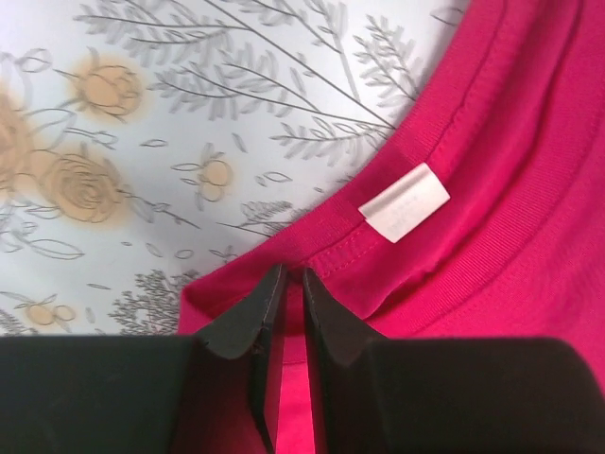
Input: Camera distance of the surface at (374, 95)? Measure in inches.
Output: 4.9 inches
Input: If you measured from the camera, how much farther would the surface at (282, 61) be than the surface at (242, 324)? Measure in inches.
Output: 1.4 inches
Input: Give me the depth of the white neck label near (404, 200). Measure in inches.
Output: 5.3 inches
Input: Camera-to-surface at (565, 213) range? Measure in inches.
Output: 5.4 inches
Input: Quick check: how far is the white neck label near (404, 200) from the surface at (263, 90)? Measure in inches.
Output: 2.5 inches
Input: Find the real distance, not the image one, between the surface at (242, 324) and the surface at (565, 213). Measure in inches.
Output: 5.0 inches
Input: What is the range offset of the surface at (42, 195) behind the surface at (269, 56)? Measure in inches.
Output: 0.8 inches
